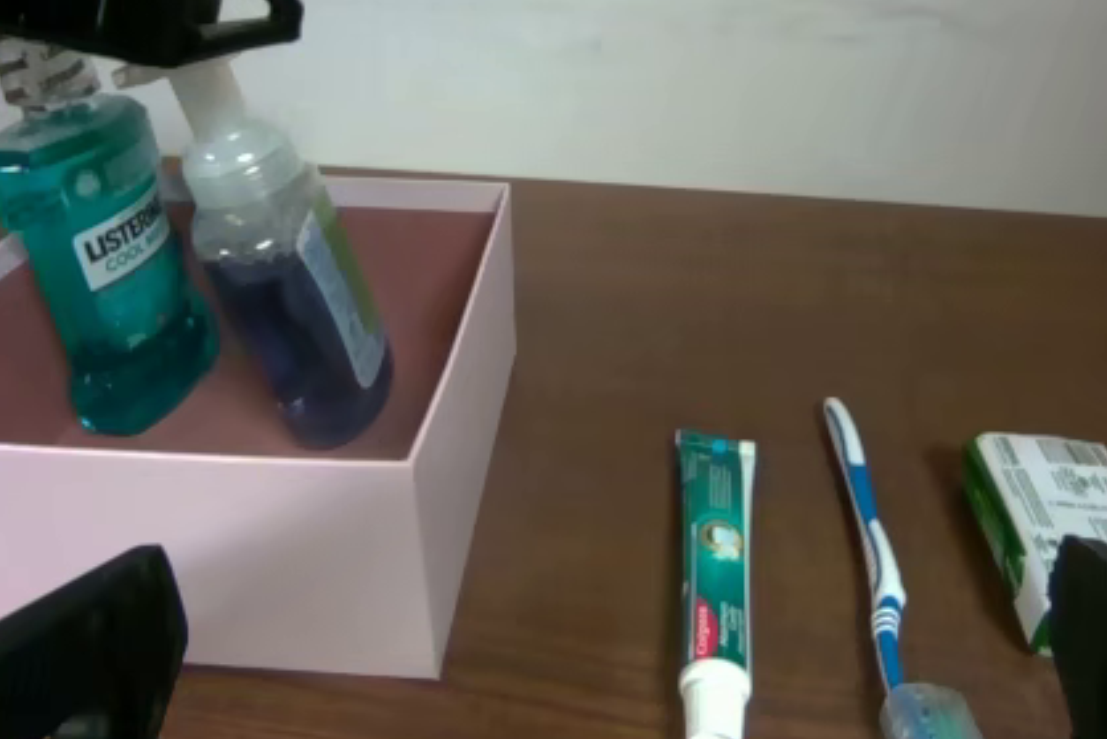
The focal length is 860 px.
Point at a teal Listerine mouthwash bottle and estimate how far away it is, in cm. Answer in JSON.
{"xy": [75, 157], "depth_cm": 31.7}
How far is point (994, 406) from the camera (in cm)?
40.8
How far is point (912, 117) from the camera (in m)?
0.58
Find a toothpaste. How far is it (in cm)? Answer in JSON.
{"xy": [716, 462], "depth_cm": 34.9}
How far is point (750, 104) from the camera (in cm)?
59.4
